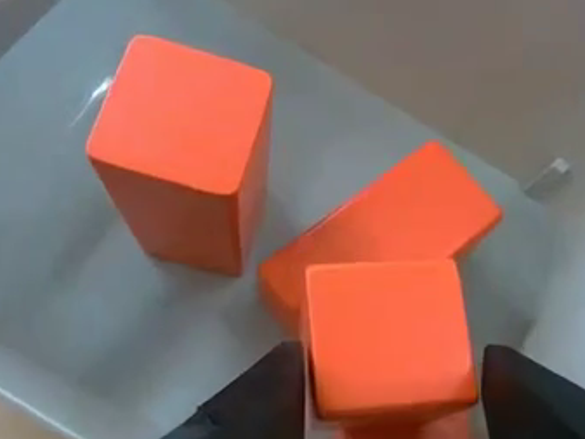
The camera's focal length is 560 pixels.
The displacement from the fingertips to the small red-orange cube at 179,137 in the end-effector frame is 0.045 m to the left, 0.043 m up and 0.014 m forward.
